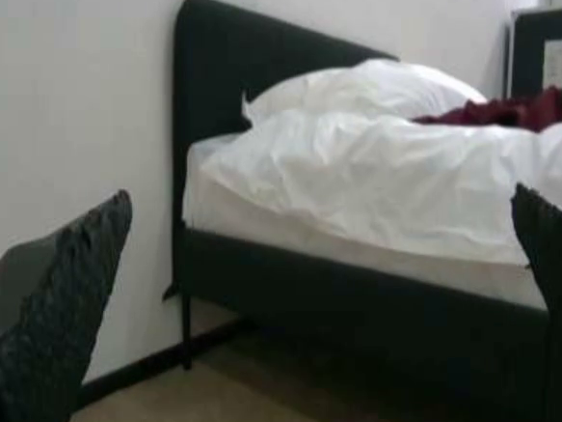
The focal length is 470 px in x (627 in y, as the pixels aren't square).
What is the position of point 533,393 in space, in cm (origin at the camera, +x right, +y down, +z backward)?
(43.8, 23.7, -80.8)

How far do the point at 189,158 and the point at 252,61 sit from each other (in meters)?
0.344

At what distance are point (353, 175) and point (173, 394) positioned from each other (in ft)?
2.295

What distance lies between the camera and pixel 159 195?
138.0cm

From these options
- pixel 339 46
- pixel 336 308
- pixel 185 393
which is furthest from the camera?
pixel 339 46

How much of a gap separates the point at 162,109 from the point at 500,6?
3443 mm

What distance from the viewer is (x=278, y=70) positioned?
1.644m

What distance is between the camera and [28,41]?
1.067m

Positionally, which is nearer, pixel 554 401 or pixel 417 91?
pixel 554 401

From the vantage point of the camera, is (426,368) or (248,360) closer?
(426,368)

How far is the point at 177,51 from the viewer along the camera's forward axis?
1.366 meters

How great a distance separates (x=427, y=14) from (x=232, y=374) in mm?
2066

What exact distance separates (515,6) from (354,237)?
400.4 cm

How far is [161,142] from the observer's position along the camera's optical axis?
54.02 inches

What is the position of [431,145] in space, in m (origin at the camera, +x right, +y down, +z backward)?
(0.295, -0.097, -0.922)

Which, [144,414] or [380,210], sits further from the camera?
[144,414]

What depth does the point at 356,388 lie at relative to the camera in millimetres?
1333

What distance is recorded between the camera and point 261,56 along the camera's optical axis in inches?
62.18

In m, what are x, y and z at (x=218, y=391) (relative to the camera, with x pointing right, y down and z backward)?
(-0.176, 0.380, -1.325)

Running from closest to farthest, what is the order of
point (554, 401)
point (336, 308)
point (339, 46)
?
point (554, 401), point (336, 308), point (339, 46)

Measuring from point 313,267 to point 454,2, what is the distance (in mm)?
2486

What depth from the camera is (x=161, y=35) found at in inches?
52.53

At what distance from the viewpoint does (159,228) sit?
139.0 cm
